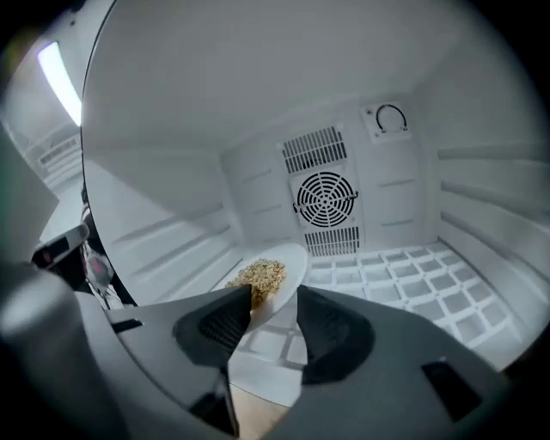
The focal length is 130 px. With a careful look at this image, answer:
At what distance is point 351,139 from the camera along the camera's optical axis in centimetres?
14.1

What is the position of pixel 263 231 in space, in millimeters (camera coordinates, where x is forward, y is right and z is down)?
(239, -21, 17)

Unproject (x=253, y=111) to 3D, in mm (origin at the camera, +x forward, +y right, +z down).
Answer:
(134, -26, -141)

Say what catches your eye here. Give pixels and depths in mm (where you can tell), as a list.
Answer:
- wire shelf (404, 275)
- plate (295, 262)
- food (258, 275)
- fan grille (325, 200): 175 mm

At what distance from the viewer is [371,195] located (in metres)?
0.155

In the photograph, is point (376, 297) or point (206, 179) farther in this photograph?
point (206, 179)

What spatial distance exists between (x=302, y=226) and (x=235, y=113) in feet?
0.607

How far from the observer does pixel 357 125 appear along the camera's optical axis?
0.131 m

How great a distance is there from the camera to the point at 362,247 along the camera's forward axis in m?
0.184

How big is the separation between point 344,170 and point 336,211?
5.8 centimetres

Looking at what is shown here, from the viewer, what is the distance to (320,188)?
0.563 ft

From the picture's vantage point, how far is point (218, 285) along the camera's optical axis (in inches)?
7.31

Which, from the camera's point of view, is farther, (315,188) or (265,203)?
(265,203)

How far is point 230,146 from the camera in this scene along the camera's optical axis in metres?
0.200

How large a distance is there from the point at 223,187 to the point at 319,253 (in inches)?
8.27

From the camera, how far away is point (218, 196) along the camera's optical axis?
21.9 centimetres

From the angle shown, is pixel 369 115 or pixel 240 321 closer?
pixel 240 321

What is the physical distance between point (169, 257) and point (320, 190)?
0.218 m
